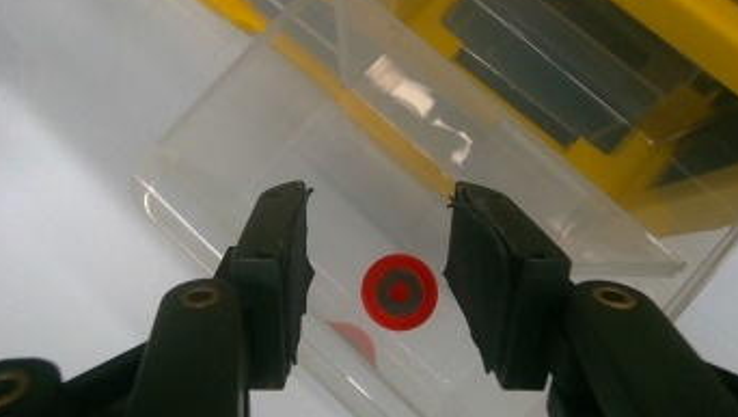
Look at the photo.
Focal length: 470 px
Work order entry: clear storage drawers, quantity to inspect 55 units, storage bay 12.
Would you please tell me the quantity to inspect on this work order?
55 units
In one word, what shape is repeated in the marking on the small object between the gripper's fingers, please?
Circles
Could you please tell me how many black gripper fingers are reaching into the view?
There are two black gripper fingers.
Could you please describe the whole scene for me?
Two black gripper fingers reach over a clear plastic, drawer-like container, with a round red and grey object between them. A yellow structure with clear compartments is at the upper right, and the surface in the background is pale.
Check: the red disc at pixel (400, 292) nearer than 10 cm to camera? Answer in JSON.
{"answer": false}
